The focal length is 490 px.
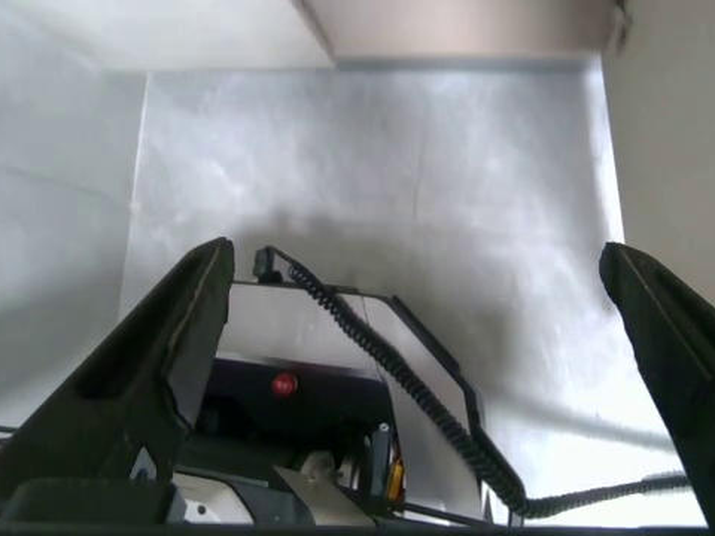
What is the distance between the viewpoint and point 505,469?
0.55 meters

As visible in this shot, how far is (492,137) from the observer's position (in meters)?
0.79

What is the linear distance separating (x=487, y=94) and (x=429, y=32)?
0.22 metres

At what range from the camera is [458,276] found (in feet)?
2.61

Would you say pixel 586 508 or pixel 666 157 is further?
pixel 586 508

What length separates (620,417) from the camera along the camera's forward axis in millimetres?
713

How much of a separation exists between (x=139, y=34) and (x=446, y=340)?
639 mm

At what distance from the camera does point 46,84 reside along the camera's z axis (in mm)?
780

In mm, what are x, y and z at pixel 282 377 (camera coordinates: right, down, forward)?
(-90, 132, 597)

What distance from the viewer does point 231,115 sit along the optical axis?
0.93 m

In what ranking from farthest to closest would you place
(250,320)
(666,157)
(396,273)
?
1. (396,273)
2. (250,320)
3. (666,157)

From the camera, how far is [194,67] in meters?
0.78

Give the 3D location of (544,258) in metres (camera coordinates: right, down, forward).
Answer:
(0.297, -0.016, 0.757)

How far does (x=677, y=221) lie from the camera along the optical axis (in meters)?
0.41

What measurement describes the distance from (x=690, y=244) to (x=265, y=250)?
483 millimetres

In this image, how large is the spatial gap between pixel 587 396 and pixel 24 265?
0.90 metres

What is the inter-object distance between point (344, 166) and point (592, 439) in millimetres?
598

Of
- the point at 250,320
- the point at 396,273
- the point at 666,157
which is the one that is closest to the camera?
the point at 666,157

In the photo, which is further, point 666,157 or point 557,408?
point 557,408

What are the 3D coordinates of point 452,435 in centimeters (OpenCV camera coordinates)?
(10.8, 19.0, 54.8)

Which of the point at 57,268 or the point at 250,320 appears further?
the point at 57,268

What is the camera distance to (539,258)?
2.491 feet

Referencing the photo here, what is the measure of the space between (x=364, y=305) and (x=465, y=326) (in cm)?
27.2
